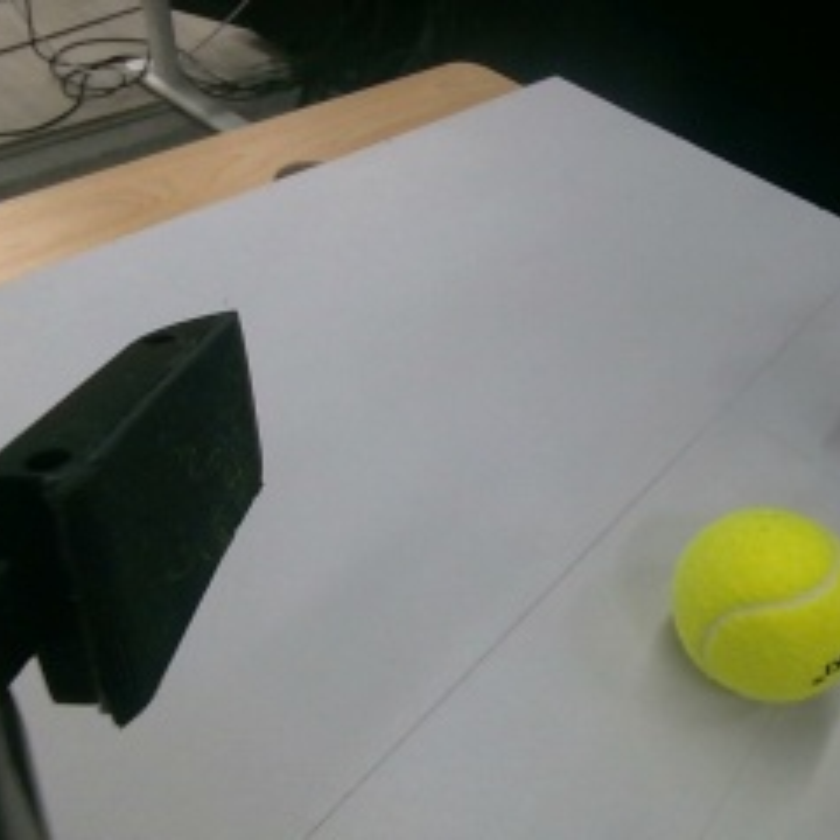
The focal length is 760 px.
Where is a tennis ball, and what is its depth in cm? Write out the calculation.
Position in the image: (771, 607)
Opposite edges: (729, 685), (810, 522)
Apparent size = sqrt((810 - 729)**2 + (685 - 522)**2) = 182 px
True size ~ 6.2 cm
Depth = focal length * true size / apparent size = 760 * 6.2 / 182 = 25.9 cm
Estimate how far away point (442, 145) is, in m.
0.53
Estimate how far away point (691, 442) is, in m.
0.37
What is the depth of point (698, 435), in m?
0.37
